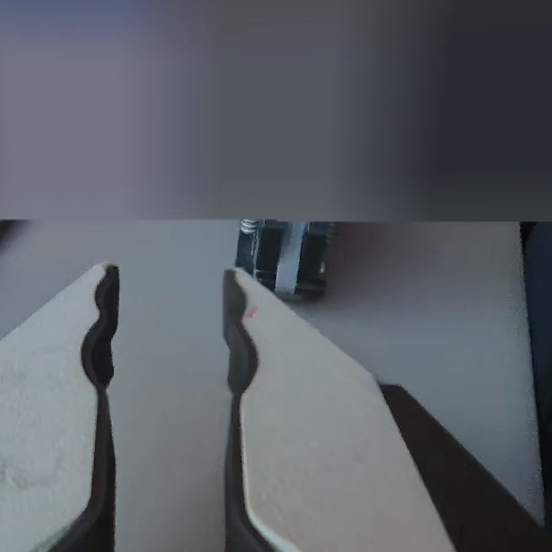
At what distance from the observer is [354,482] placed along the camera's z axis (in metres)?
0.078

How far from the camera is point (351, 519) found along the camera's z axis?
73 millimetres

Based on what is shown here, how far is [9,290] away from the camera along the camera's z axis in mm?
234

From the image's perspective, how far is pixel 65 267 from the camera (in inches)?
9.87

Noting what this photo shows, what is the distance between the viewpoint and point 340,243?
0.298 metres
